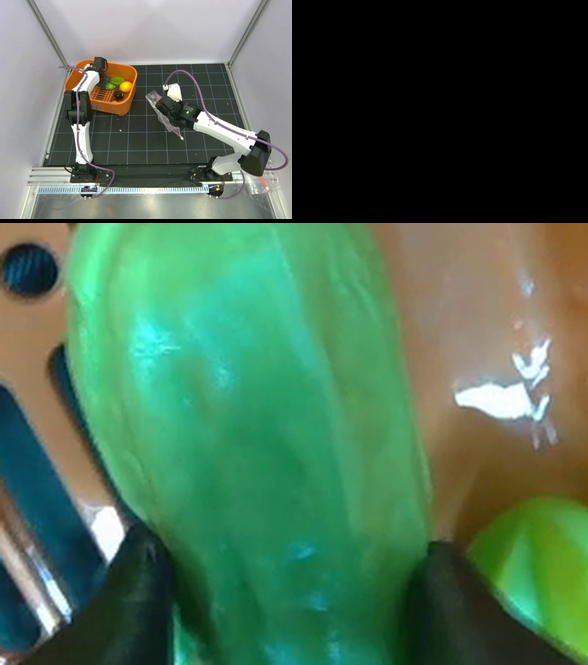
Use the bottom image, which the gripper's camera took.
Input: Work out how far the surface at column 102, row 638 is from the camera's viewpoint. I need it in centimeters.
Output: Around 9.8cm.
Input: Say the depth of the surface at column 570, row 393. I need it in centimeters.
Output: The depth is 17.0cm.
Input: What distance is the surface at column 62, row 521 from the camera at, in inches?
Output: Approximately 6.4in.
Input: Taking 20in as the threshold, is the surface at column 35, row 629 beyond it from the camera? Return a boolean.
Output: False
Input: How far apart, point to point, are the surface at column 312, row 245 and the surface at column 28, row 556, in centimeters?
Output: Roughly 8.5cm in a straight line.
